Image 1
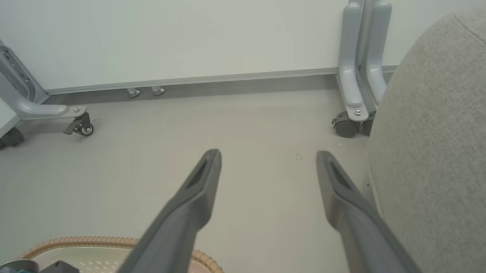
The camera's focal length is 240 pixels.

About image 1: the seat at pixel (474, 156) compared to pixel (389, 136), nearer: seat at pixel (474, 156)
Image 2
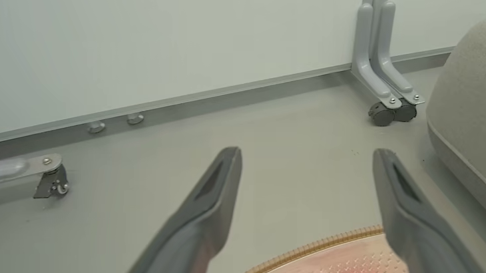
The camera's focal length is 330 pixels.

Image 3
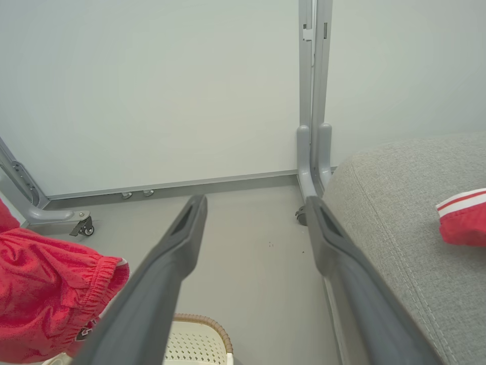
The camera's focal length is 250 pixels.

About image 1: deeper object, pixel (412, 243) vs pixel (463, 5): pixel (463, 5)
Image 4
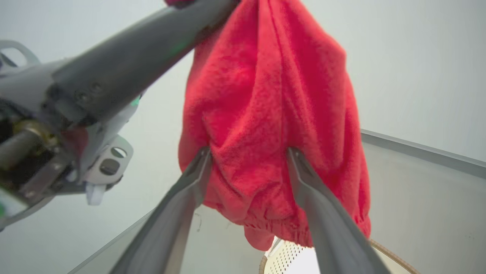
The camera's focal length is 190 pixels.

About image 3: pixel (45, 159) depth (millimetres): 829
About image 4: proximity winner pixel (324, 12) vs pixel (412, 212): pixel (412, 212)
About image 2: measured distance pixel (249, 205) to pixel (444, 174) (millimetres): 419
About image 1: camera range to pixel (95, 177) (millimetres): 598
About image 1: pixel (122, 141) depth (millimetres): 678
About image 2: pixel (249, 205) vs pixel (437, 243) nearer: pixel (437, 243)
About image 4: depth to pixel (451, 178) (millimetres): 626
